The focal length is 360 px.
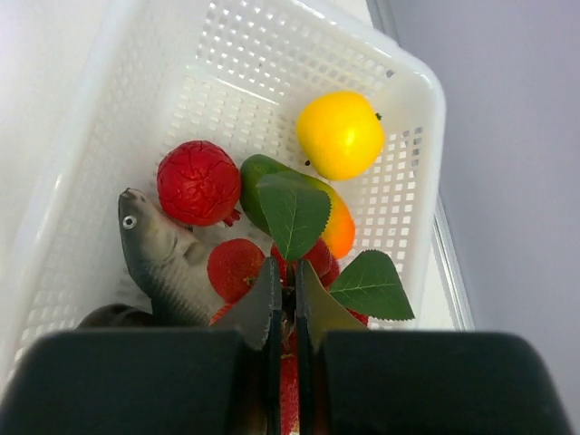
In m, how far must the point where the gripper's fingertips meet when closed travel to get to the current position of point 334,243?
0.16

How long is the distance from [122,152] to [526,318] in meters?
0.47

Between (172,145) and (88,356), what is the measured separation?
303 millimetres

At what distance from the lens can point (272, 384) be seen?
5.0 centimetres

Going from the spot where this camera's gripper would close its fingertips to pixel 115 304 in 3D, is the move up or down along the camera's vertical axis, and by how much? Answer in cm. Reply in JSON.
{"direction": "down", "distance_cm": 4.0}

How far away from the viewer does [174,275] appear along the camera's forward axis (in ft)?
0.87

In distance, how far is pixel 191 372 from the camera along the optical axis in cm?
3.1

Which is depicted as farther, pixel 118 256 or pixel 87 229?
pixel 118 256

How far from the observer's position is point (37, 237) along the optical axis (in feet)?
0.60

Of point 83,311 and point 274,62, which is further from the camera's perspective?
point 274,62

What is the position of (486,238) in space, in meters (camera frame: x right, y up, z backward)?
(0.240, -0.022, -0.439)

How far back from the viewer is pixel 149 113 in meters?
0.29

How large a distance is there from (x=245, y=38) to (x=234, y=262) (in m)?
0.22

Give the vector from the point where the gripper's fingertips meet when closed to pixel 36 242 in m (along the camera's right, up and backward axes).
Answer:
(-0.133, 0.008, -0.035)

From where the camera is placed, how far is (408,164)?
1.044 ft

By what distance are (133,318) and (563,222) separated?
0.41m

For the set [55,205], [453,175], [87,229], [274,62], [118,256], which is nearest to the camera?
[55,205]

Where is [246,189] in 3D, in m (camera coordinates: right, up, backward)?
(-0.039, 0.026, -0.296)

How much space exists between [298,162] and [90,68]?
19.9 cm

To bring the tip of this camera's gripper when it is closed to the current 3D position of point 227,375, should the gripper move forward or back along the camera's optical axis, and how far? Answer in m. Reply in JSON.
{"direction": "back", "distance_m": 0.116}

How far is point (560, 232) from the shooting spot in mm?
364

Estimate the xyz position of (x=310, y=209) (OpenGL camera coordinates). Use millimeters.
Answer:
(7, 5, -158)

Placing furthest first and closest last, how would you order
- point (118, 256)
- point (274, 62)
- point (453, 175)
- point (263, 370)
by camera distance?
point (453, 175) > point (274, 62) > point (118, 256) > point (263, 370)

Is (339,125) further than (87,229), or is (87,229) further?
(339,125)

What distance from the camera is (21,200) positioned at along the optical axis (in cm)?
26.6

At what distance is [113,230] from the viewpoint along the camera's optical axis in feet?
0.90

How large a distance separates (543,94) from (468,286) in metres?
0.24
